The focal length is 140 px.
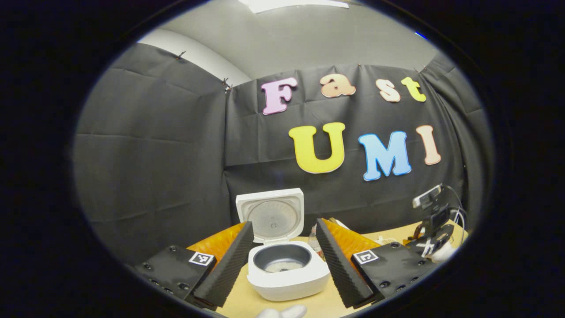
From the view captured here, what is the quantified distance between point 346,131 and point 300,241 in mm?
746

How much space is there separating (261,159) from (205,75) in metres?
0.958

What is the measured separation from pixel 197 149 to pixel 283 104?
70.0 cm

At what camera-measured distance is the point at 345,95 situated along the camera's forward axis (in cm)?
81.8

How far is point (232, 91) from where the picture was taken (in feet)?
3.584

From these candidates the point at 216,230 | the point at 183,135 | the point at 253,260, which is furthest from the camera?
the point at 216,230

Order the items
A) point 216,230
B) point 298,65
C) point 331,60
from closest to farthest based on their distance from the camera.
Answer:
point 216,230
point 331,60
point 298,65

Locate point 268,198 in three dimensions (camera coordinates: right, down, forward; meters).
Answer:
(-0.052, 0.157, 0.489)

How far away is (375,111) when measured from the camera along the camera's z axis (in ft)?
2.440

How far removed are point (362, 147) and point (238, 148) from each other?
0.861m

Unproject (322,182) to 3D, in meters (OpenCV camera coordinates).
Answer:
(0.239, 0.154, 0.832)

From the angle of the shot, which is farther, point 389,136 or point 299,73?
point 299,73

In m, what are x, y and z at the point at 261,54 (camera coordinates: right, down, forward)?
(-0.376, -2.109, 1.787)

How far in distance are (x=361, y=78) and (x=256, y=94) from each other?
33.66 inches

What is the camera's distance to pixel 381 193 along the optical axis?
0.710m

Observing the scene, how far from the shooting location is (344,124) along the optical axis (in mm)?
812

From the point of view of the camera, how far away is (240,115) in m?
1.041

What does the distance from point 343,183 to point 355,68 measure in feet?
3.323

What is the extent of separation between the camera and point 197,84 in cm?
78.2

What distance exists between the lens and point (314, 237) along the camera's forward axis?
0.513 metres

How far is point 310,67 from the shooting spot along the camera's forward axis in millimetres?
906

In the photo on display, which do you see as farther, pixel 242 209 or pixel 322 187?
pixel 322 187

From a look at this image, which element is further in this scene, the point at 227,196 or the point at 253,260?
the point at 227,196
